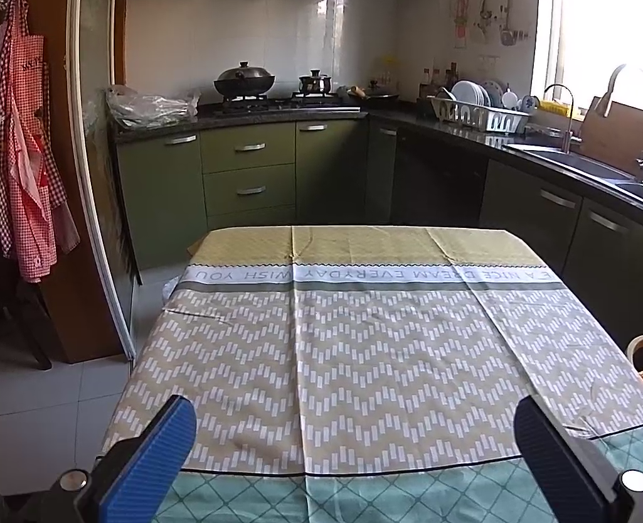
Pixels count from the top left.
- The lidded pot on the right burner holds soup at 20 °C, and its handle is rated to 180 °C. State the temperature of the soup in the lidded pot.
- 20 °C
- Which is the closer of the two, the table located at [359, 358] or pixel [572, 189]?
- the table located at [359, 358]
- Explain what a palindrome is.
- A palindrome is a word or phrase that reads the same forwards and backwards.
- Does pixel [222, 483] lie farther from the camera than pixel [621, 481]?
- yep
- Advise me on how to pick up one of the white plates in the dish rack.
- Grip it gently by the rim and lift straight up.
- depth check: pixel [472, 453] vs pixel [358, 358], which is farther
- pixel [358, 358]
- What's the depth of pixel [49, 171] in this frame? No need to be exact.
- 101 centimetres
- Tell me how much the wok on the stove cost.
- Can't tell; the photo doesn't show its price.
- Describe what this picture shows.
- A kitchen with green cabinets, a dark countertop holding a stove, dish rack and sink, and a table with a patterned cloth in front, with two blue-padded gripper fingers at the bottom edge.
